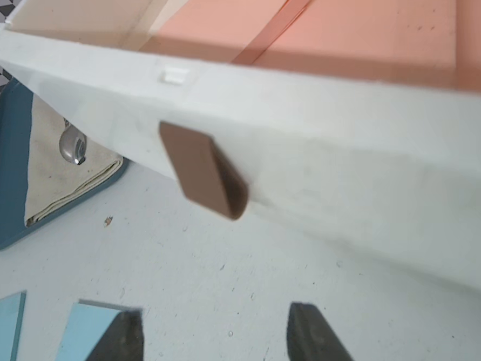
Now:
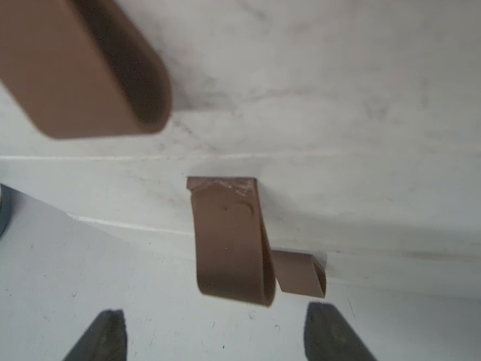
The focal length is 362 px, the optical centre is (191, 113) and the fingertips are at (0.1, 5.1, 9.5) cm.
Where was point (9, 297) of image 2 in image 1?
[128, 224]
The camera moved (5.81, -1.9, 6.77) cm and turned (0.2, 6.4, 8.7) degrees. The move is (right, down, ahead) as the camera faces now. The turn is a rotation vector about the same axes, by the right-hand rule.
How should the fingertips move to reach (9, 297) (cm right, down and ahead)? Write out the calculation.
Same point in image 1: (128, 224)
Lens distortion: small
Corrected for the turn = (128, 224) rotated by (-0.2, -6.4, -8.7) degrees = (104, 240)
Shift in x = 104 - 9 = 95 px
Pixels from centre = 104 - 191 = -87 px
Depth = (focal length * move right - pixels from centre * move ahead) / shift = (362 * 5.81 - (-87) * 6.77) / 95 = (2103.22 - (-588.99)) / 95 = 2692.21 / 95 = 28.3 cm
Right of the camera: about -14.4 cm
Down from the camera: about 13.5 cm
Offset = (right, down, depth) - fingertips = (-14.4, 13.5, 28.3) - (0.1, 5.1, 9.5) = (-14.5, 8.4, 18.8) cm
If I closed now, would that point be between the fingertips? no
